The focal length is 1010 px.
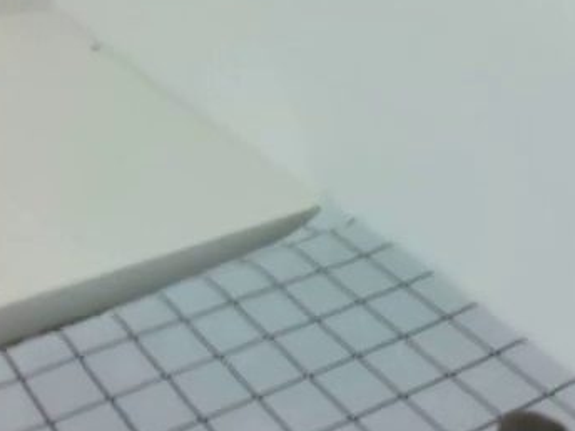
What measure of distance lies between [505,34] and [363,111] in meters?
0.148

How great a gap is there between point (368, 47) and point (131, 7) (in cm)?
35.8

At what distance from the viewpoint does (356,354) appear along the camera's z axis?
626 mm

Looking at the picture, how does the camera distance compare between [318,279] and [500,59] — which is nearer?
[500,59]

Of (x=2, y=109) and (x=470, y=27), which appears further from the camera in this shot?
(x=2, y=109)

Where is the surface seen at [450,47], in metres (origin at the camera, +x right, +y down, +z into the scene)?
(0.097, -0.101, 0.605)

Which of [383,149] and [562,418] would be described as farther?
[383,149]

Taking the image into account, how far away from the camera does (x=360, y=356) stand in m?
0.625

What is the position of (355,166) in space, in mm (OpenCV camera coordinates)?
(48, -35, 718)

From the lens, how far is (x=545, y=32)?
543 millimetres

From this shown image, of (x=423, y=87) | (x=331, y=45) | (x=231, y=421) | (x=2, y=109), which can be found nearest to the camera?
(x=231, y=421)

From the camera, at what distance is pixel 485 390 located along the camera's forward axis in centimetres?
60.3

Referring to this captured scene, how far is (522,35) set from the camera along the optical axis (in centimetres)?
55.6

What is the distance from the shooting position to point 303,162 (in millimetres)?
775

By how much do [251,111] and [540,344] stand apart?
31.9cm

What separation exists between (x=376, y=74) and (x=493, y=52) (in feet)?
0.360

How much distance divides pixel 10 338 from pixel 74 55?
0.427 metres

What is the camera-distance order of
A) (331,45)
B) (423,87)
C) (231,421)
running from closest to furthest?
(231,421) < (423,87) < (331,45)

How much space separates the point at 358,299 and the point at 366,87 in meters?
0.144

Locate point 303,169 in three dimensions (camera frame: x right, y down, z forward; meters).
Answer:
(0.012, -0.036, 0.778)

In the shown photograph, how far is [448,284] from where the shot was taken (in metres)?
0.682

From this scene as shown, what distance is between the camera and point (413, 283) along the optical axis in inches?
27.20

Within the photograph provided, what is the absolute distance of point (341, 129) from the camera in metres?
0.720
